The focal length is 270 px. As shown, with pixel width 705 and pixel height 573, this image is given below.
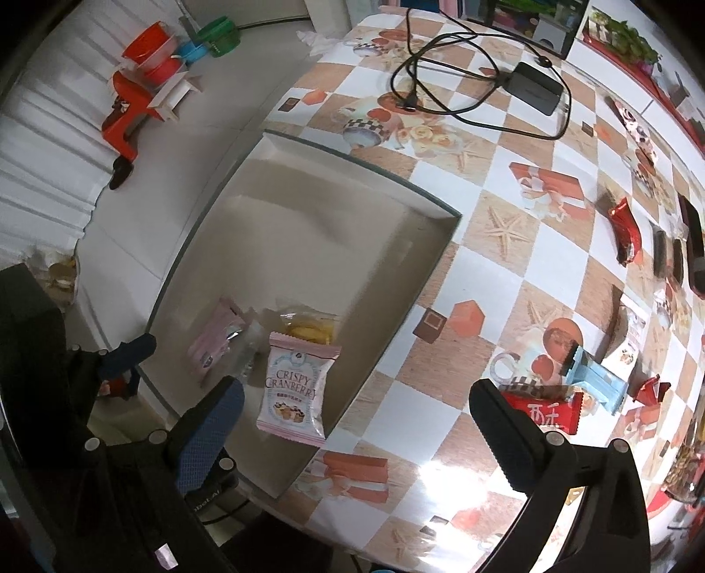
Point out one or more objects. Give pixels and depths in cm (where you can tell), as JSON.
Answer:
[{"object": "red packet", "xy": [544, 408], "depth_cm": 17.5}, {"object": "shallow white box", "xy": [330, 242], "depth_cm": 23.2}, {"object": "blue packet", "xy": [595, 379]}, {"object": "pink wrapper", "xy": [212, 340], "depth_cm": 22.6}, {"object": "yellow snack bag", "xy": [309, 331], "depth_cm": 21.4}]

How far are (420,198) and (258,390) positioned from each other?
216 mm

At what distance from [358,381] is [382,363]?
0.082ft

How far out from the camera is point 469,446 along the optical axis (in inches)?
7.90

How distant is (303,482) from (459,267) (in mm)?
246

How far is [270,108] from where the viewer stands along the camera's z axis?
37.14 inches

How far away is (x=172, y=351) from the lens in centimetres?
24.7

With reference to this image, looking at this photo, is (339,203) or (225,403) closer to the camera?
(225,403)

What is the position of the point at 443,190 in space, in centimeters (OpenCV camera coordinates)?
(8.0, -10.1, 22.5)

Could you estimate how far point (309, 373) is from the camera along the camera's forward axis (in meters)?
0.19

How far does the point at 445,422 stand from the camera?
207mm

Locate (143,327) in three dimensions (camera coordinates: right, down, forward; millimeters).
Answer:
(-940, 118, 932)

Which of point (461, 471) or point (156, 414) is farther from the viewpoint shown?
point (156, 414)

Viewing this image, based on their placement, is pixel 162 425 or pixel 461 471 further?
pixel 162 425

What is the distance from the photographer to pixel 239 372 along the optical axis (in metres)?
0.23

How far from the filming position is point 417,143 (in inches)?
9.14

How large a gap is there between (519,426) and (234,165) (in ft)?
0.94

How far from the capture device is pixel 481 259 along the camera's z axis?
21.5cm
